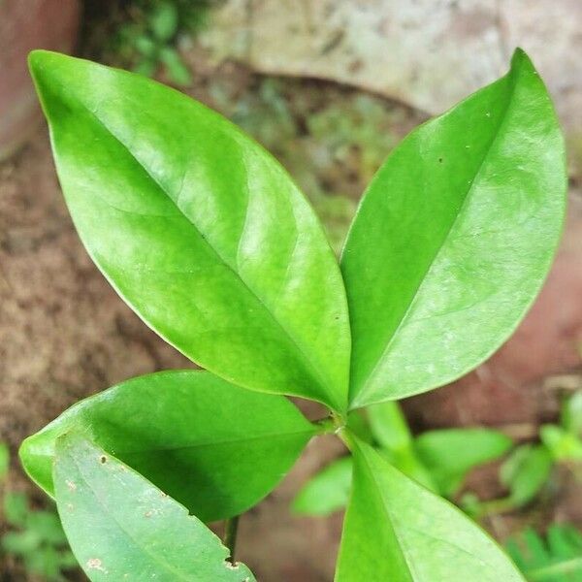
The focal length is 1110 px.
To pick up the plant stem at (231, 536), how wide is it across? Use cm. 0.3
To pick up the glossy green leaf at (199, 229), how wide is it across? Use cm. 4.4
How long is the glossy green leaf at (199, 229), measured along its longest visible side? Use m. 0.102
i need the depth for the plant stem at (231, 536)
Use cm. 26.3
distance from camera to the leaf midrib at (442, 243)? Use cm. 24.8
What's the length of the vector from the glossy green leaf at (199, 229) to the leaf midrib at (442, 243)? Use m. 0.054
